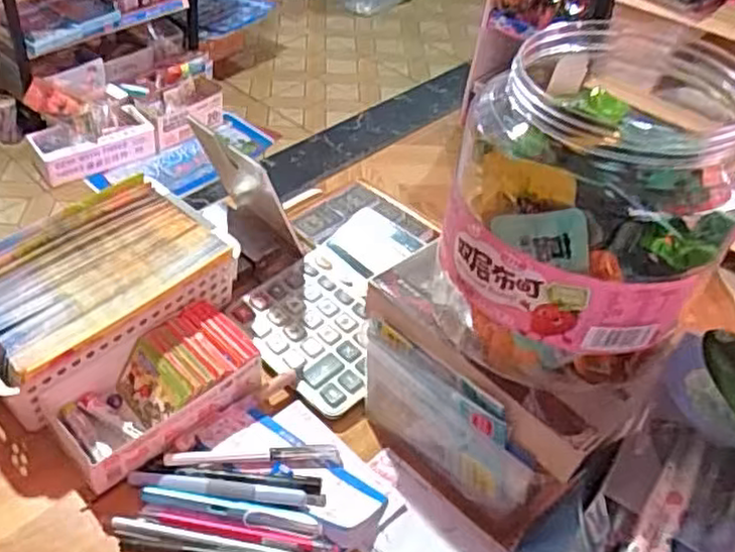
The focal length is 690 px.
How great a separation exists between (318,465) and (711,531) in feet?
0.875

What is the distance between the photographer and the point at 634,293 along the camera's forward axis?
38.4 centimetres

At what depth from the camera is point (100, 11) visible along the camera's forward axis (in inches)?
83.19

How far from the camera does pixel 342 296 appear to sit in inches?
26.38

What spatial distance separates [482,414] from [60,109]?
2.044 meters

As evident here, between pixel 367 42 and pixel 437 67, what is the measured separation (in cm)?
29.5

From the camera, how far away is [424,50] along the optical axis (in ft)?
8.664

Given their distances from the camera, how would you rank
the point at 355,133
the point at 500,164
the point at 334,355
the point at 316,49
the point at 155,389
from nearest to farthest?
the point at 500,164, the point at 155,389, the point at 334,355, the point at 355,133, the point at 316,49

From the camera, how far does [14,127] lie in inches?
83.57

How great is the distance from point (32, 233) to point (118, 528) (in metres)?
0.272

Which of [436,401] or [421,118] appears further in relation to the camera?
[421,118]

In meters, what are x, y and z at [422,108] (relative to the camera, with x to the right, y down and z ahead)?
(0.170, -0.567, 2.420)

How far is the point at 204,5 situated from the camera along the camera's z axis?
2508 mm

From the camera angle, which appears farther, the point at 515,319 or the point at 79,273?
the point at 79,273

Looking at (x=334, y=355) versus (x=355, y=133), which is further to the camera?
(x=355, y=133)

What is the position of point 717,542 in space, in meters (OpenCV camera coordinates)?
(0.173, 0.135, 0.387)

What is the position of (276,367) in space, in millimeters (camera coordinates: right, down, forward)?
(-84, 82, 614)

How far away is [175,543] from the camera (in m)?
0.491

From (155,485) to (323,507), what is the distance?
0.425 ft

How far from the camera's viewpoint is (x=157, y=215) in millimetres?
638

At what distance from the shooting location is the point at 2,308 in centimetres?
53.7

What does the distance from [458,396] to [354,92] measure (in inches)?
92.43

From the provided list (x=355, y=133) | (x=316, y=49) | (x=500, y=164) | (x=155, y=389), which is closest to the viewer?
(x=500, y=164)
